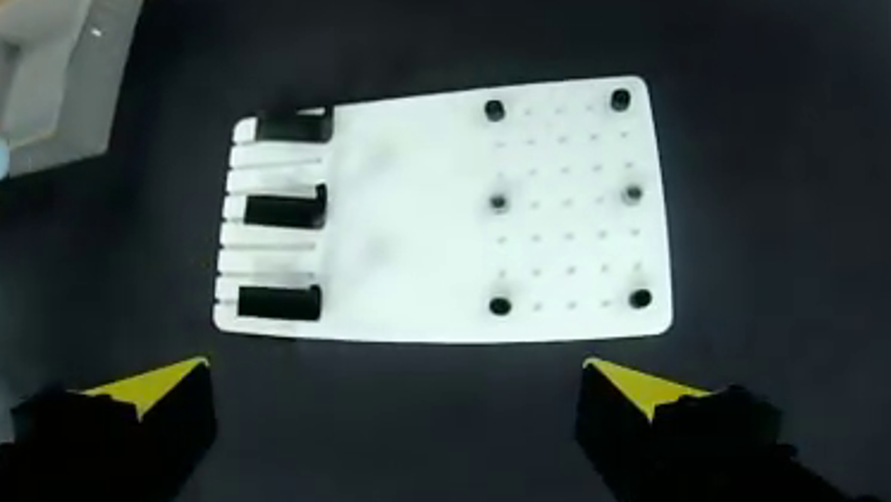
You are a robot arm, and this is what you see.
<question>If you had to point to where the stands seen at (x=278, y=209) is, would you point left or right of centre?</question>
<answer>Left.</answer>
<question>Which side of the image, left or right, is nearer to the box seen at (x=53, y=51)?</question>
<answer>Left.</answer>
